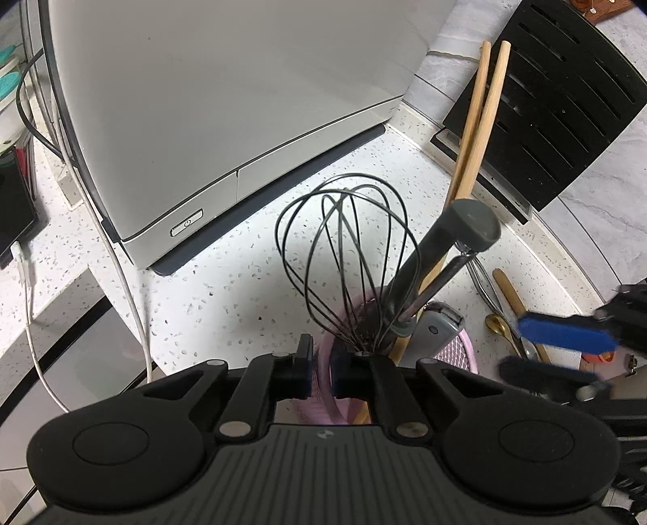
the spot at pixel (514, 302) camera range - 30.7cm
additional distance the spot at pixel (549, 250) beyond the spot at pixel (104, 150) - 24.5cm
the spot at pixel (303, 140) observed depth - 25.1cm
the spot at pixel (231, 159) distance from viewpoint - 19.1cm
estimated depth of the spot at pixel (516, 59) - 20.4cm
distance camera to the spot at pixel (292, 175) - 29.8cm
